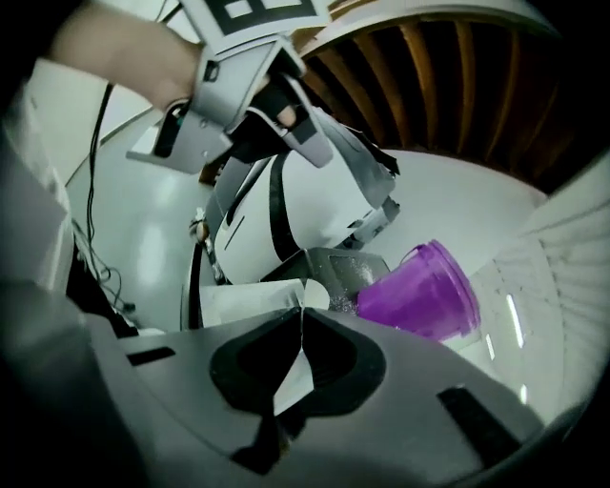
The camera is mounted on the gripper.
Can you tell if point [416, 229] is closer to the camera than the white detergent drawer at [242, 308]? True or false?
False
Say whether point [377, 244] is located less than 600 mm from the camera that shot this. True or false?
False
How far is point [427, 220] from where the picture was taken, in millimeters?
I'd say 1131 mm.
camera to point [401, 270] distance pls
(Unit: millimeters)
The camera is 206 mm from point [401, 270].
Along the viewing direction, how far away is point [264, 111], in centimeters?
I'd estimate 7.7 cm.
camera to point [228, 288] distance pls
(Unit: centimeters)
It's 15.6 cm away.
